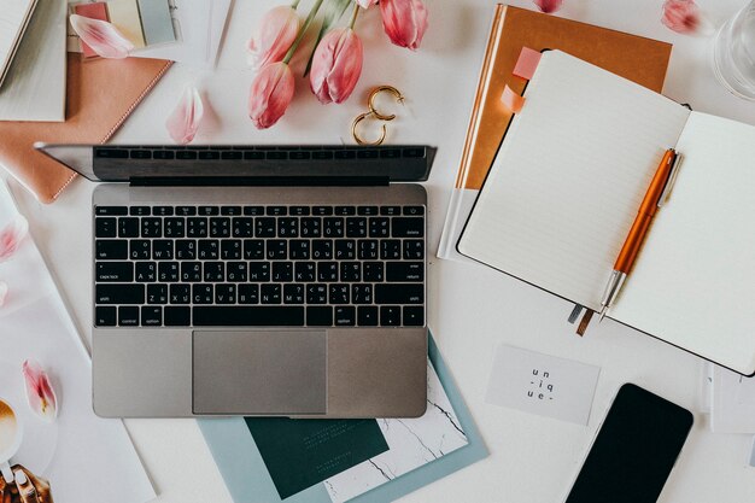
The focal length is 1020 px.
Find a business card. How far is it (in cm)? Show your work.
Position in the image: (542, 384)
Opposite edges: (491, 373), (592, 396)
Size in the image = √((592 - 491)² + (396 - 373)²) = 104 px
Actual size ≈ 9.1 cm
Distance from the camera = focal length × actual size / size in the image = 1020 × 9.1 / 104 = 89.2 cm
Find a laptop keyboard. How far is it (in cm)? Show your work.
Position in the image: (258, 265)
Opposite edges: (94, 265), (422, 265)
Size in the image = 422 - 94 = 328 px
Actual size ≈ 27.8 cm
Distance from the camera = focal length × actual size / size in the image = 1020 × 27.8 / 328 = 86.5 cm
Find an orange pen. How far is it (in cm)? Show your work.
Position in the image: (639, 228)
Opposite edges: (601, 319), (673, 150)
Size in the image = √((673 - 601)² + (319 - 150)²) = 184 px
Actual size ≈ 15.1 cm
Distance from the camera = focal length × actual size / size in the image = 1020 × 15.1 / 184 = 83.7 cm
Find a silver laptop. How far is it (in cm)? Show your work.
Position in the image: (257, 279)
Opposite edges: (94, 268), (423, 293)
Size in the image = √((423 - 94)² + (293 - 268)²) = 330 px
Actual size ≈ 28.0 cm
Distance from the camera = focal length × actual size / size in the image = 1020 × 28.0 / 330 = 86.5 cm
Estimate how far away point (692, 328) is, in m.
0.844
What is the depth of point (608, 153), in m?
0.847
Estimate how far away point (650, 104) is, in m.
0.843
